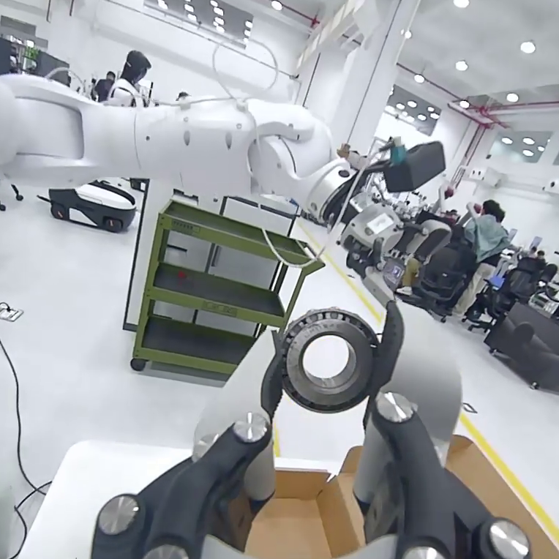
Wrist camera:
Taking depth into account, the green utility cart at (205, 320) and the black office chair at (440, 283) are 277.1 centimeters apart.
